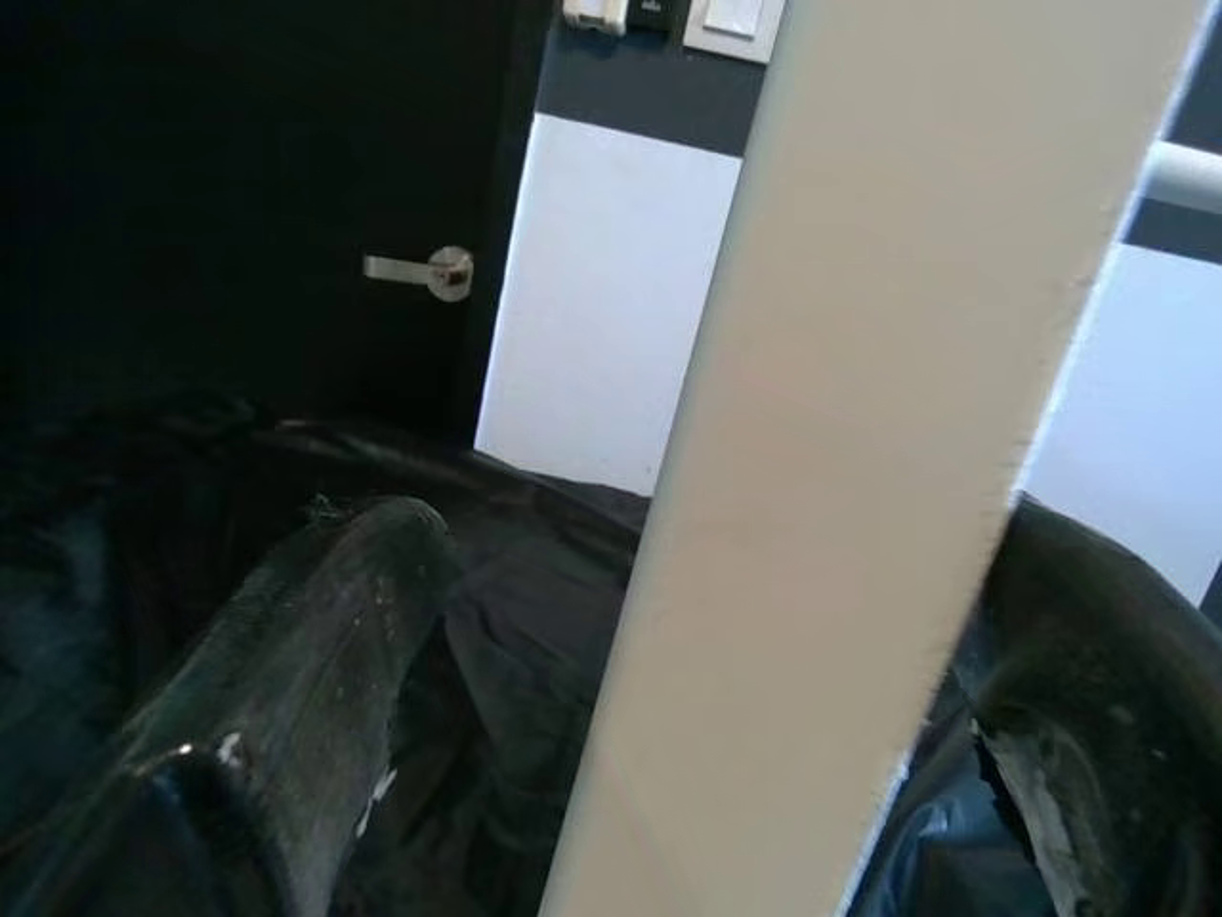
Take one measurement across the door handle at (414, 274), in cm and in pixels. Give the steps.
True span ≈ 12.3 cm
Edge pixels: (365, 274), (472, 274)
Apparent span = 472 - 365 = 107 px
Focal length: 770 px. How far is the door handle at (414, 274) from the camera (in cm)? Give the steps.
Depth = focal length * true span / apparent span = 770 * 12.3 / 107 = 88.5 cm
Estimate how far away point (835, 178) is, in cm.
7.3
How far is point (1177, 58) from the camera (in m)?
0.07
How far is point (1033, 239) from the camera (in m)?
0.07
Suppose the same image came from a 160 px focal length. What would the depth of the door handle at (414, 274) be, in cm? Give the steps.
Depth = focal length * true span / apparent span = 160 * 12.3 / 107 = 18.4 cm
